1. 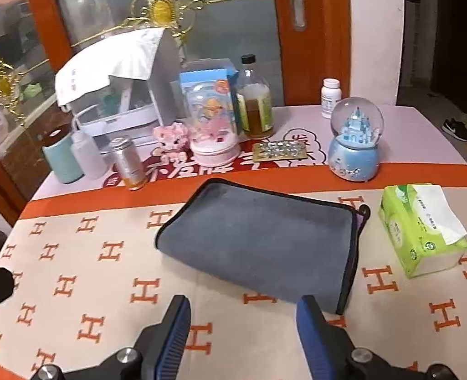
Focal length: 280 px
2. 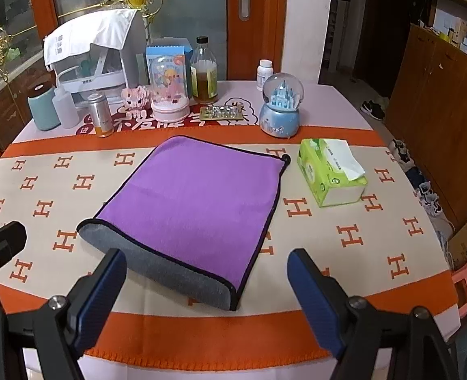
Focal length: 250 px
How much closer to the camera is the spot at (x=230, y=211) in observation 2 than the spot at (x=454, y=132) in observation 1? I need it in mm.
1363 millimetres
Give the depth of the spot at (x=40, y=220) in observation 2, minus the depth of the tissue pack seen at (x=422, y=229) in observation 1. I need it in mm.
78 millimetres
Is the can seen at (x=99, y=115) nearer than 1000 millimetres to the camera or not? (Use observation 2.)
yes
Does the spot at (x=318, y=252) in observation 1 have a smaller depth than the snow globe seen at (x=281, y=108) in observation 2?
yes
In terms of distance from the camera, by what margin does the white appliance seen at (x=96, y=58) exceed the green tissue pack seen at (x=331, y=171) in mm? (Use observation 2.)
about 139 millimetres
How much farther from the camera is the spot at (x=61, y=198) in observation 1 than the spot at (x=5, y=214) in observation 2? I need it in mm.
235 millimetres
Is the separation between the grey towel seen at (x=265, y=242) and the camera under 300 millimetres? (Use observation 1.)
no
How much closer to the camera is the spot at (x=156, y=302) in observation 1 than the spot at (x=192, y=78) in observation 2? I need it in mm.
267 millimetres
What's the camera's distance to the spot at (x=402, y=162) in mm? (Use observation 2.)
about 1684 millimetres
